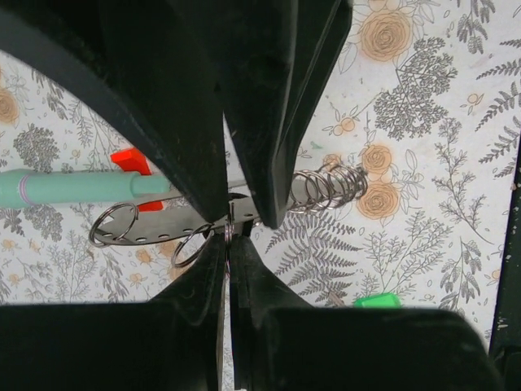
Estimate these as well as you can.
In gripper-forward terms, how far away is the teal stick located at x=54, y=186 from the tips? approx. 0.177 meters
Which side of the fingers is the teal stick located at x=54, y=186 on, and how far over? 0.201 meters left
